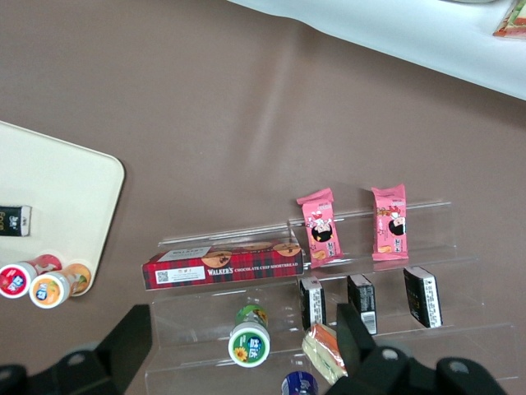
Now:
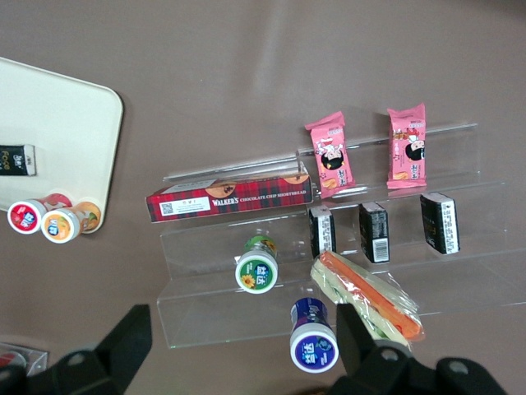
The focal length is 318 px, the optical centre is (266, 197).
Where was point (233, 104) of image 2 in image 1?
[230, 176]
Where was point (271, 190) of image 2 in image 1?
[265, 261]
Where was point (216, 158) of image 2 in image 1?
[211, 225]
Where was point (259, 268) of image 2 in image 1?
[252, 341]
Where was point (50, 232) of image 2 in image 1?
[38, 297]
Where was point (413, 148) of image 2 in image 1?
[396, 224]
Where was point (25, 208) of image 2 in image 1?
[15, 271]
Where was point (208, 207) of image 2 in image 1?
[203, 276]
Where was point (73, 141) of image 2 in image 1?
[72, 203]
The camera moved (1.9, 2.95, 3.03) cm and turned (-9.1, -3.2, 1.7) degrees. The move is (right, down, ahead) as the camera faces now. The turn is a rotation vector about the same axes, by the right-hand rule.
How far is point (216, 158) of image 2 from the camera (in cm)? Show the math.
Same point in image 1: (211, 225)
Lens distortion: small
Corrected for the turn = (211, 225) rotated by (9.1, 3.2, -1.7) degrees = (229, 176)
Shift in y = 176 - 158 = 18 px
Pixels from centre = 176 - 197 = -21 px
Depth = (focal length · move down - pixels from centre · move ahead) / shift = (318 · 2.95 - (-21) · 3.03) / 18 = (938.1 - (-63.63)) / 18 = 1001.73 / 18 = 55.7 cm
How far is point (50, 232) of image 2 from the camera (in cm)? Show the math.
Same point in image 1: (38, 297)
Lens distortion: small
Corrected for the turn = (38, 297) rotated by (9.1, 3.2, -1.7) degrees = (74, 247)
Shift in x = 74 - 50 = 24 px
Pixels from centre = 74 - 266 = -192 px
Depth = (focal length · move right - pixels from centre · move ahead) / shift = (318 · 1.9 - (-192) · 3.03) / 24 = (604.2 - (-581.76)) / 24 = 1185.96 / 24 = 49.4 cm
